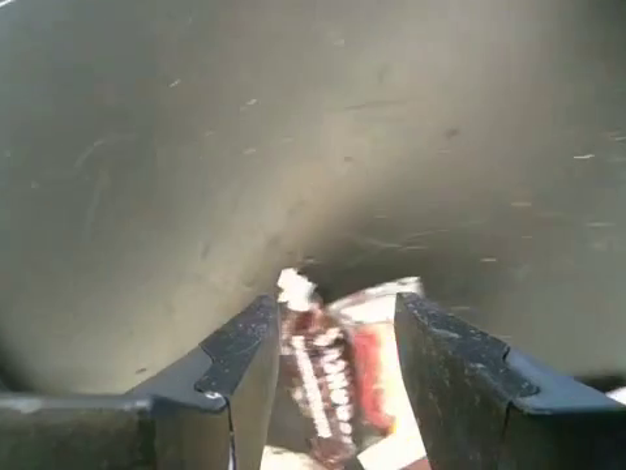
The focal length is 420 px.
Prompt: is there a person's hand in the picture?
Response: no, none in view

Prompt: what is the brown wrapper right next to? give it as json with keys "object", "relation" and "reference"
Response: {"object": "brown wrapper", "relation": "next to", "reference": "red and white wrapper"}

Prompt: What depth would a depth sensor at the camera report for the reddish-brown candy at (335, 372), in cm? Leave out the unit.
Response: 18.7

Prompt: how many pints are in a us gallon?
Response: 8 pints

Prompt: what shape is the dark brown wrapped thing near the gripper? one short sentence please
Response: it's long and narrow, with a crinkled end at the top.

